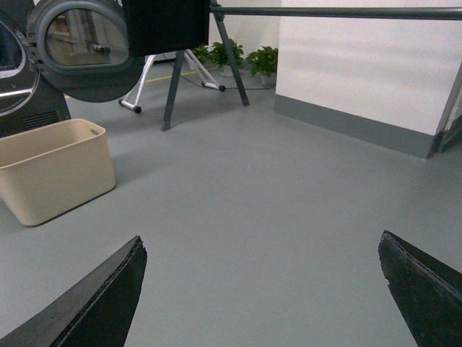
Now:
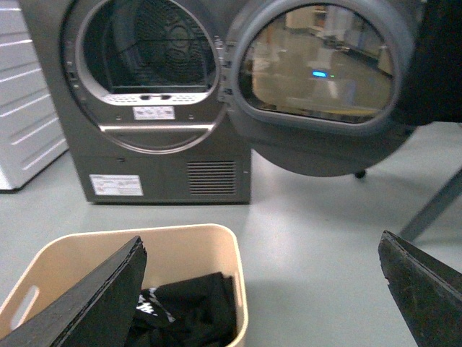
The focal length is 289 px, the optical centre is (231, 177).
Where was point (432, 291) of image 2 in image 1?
on the gripper
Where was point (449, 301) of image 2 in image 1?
on the gripper
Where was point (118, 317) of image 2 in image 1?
on the gripper
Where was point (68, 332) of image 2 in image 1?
on the gripper
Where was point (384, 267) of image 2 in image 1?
on the gripper
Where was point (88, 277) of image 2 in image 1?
on the gripper
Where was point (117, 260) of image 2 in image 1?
on the gripper
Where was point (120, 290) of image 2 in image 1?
on the gripper
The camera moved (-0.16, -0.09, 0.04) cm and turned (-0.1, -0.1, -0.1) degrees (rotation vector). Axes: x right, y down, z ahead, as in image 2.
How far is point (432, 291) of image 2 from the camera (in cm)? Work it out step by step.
In image 1: it moves with the camera, so can't triangulate
Estimated depth ≈ 7.5 cm
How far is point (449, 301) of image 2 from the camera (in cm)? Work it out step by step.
In image 1: it moves with the camera, so can't triangulate
Estimated depth ≈ 7.0 cm
